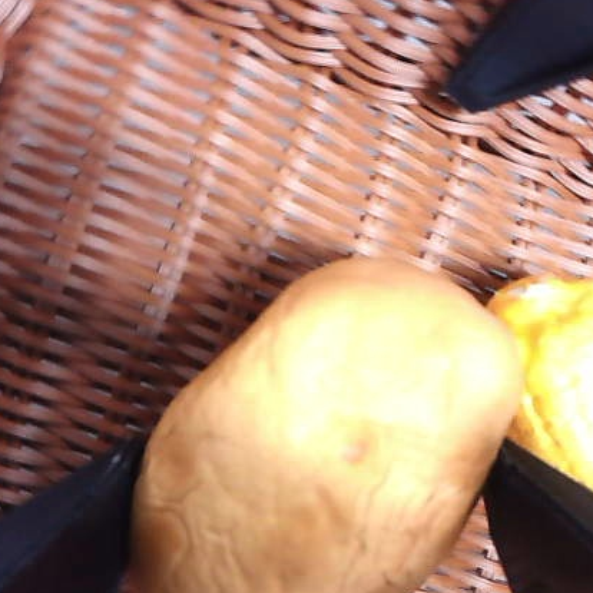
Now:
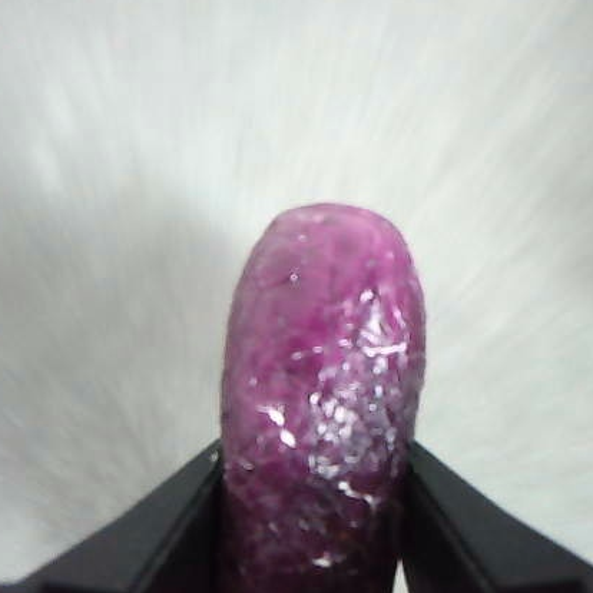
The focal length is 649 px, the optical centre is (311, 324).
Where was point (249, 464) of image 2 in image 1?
moved
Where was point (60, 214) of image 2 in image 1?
out of view
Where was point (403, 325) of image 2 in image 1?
moved
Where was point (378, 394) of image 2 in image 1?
moved
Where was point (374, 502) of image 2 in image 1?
moved
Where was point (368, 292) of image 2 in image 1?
moved
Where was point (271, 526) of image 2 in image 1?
moved
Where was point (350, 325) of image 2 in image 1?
moved
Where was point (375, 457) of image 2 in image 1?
moved
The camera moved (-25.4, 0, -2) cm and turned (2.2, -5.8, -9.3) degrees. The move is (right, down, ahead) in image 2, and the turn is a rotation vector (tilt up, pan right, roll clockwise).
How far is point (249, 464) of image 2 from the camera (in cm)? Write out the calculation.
In image 1: it moved, so can't triangulate
Estimated depth ≈ 9.9 cm
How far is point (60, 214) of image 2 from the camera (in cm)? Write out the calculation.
In image 1: out of view, so can't triangulate
Estimated depth ≈ 30.5 cm
